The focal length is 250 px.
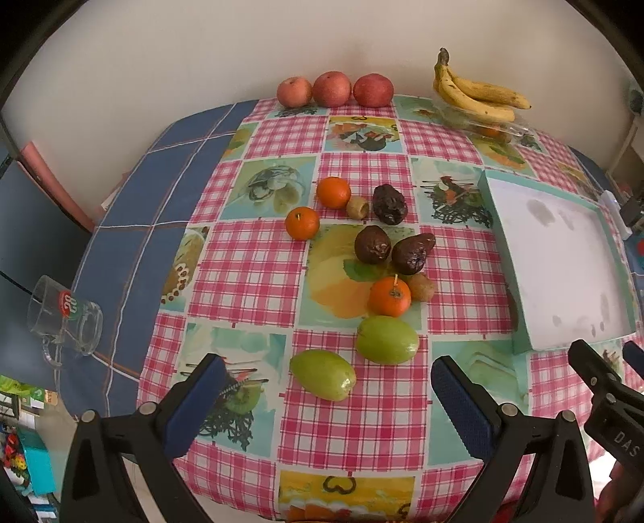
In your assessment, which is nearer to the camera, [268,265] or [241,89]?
[268,265]

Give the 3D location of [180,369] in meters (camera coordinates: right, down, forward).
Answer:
(-0.150, 0.089, 0.212)

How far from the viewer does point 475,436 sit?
0.06 meters

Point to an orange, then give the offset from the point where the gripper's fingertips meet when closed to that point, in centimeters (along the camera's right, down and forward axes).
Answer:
(389, 297), offset (5.3, -2.3, 6.8)

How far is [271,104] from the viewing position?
42.8cm

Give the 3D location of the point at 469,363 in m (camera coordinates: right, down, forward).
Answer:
(0.133, 0.074, 0.193)

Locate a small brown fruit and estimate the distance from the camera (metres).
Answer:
(422,287), 0.206 metres

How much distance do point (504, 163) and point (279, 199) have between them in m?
0.36

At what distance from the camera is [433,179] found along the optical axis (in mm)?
288

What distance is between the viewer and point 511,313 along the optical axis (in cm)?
20.2

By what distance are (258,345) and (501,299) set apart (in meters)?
0.25

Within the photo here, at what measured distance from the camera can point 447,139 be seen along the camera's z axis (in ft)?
1.05

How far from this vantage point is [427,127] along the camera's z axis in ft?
1.13

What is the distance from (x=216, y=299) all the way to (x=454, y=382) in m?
0.23

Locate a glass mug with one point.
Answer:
(65, 318)

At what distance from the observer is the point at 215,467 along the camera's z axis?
16.5 cm

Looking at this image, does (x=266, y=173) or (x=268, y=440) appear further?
(x=266, y=173)

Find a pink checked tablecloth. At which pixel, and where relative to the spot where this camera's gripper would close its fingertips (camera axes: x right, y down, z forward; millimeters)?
(238, 278), offset (-93, -40, 121)

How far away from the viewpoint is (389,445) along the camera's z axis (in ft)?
0.55

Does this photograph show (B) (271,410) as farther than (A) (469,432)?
Yes

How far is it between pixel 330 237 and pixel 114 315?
0.31 meters
